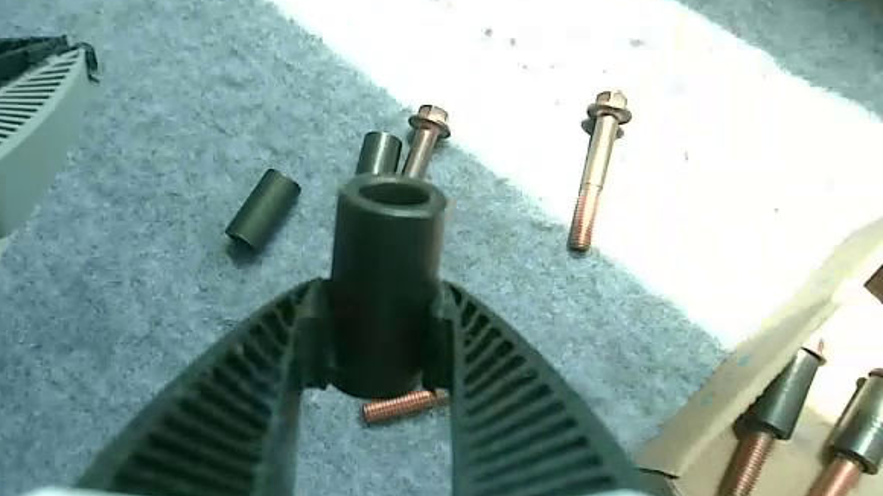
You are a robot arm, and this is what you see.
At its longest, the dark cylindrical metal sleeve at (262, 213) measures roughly 3.3 centimeters.
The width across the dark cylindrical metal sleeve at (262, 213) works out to 1.8 centimeters.
